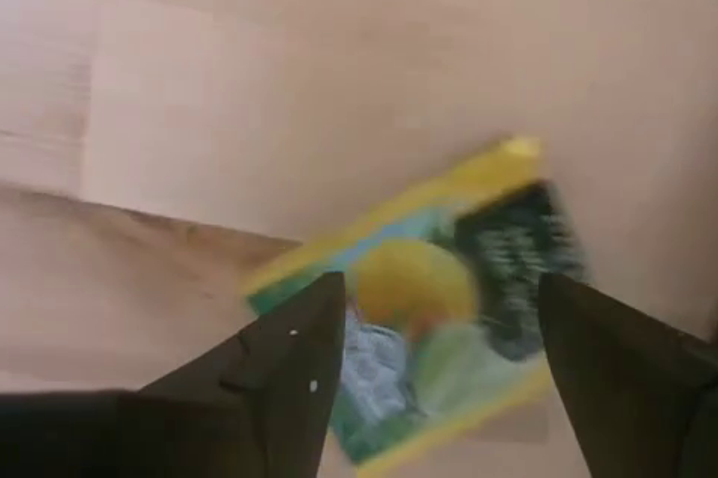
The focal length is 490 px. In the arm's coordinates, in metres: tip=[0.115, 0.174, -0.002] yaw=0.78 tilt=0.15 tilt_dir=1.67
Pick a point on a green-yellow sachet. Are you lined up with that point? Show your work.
Green-yellow sachet: at (414, 318)
Spot straight below the gripper: (440, 273)
Error right in the image ≈ -0.006 m
Error up in the image ≈ -0.012 m
Image right, in the arm's axes = (cos(yaw), sin(yaw)) = (cos(0.78), sin(0.78)) = (0.711, 0.703)
Image up, in the arm's axes = (-sin(yaw), cos(yaw)) = (-0.703, 0.711)
Move = error right * image right + error up * image up = -0.006 * (0.711, 0.703) + (-0.012) * (-0.703, 0.711) = (0.004, -0.013) m
Goal = tip + move = (0.115, 0.174) + (0.004, -0.013) = (0.119, 0.161) m
Length of the move = sqrt(0.004^2 + (-0.013)^2) = 0.014 m
Lined up (within 0.02 m)? 0.014 < 0.02, so yes
